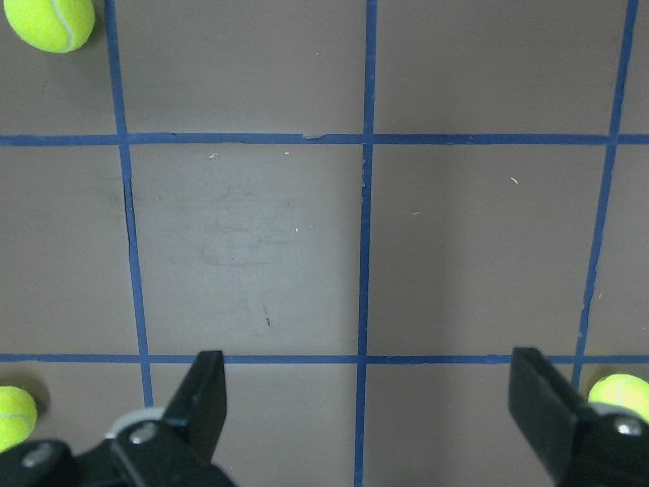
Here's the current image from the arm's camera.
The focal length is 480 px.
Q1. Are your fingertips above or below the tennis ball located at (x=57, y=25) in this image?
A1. Below.

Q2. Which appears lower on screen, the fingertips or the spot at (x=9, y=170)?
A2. The fingertips.

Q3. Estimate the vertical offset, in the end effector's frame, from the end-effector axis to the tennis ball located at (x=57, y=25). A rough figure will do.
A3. 0.16 m up.

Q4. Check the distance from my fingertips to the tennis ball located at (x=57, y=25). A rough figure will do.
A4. Approximately 0.39 m.

